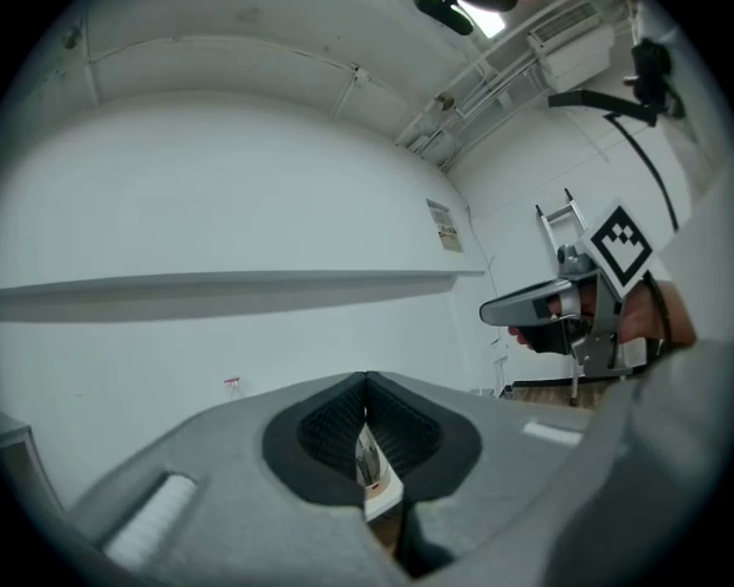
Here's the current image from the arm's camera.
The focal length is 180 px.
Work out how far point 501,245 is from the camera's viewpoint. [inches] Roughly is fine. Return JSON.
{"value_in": 70}
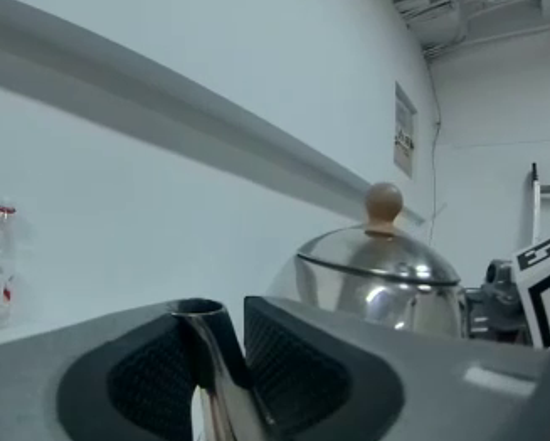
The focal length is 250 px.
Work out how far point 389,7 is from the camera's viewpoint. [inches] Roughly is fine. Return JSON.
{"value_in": 58}
